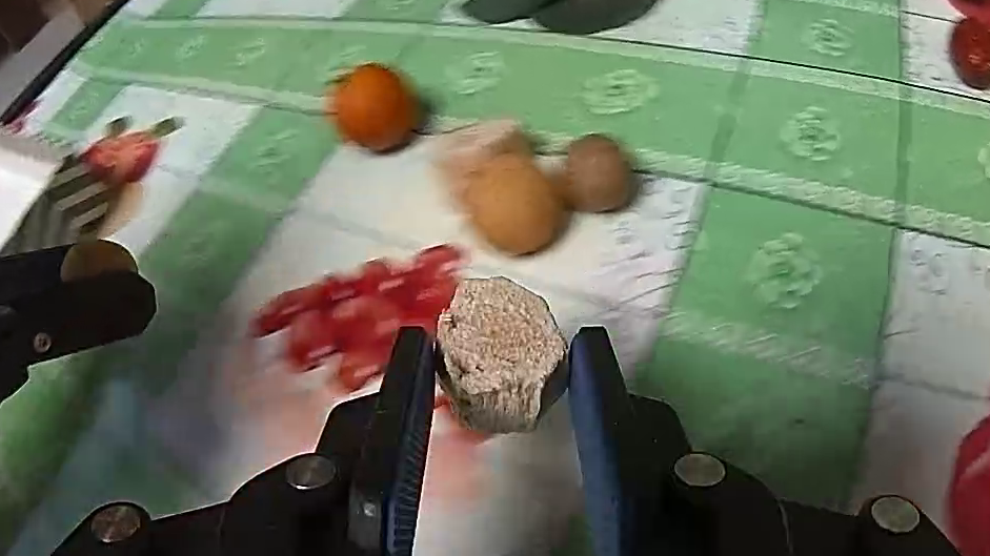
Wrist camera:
> If the photo were rotated 180 degrees, which side of the beige rough-cut chunk located at 496,366 would the red date located at 972,55 be on, right or left?
(a) left
(b) right
a
> If the picture were flipped upside down, would the beige rough-cut chunk located at 496,366 be below the red date located at 972,55?
(a) no
(b) yes
a
> If a caption for this image read 'the beige rough-cut chunk located at 496,366 is on the right, the red date located at 972,55 is on the left', would the caption contain an error?
(a) no
(b) yes
b
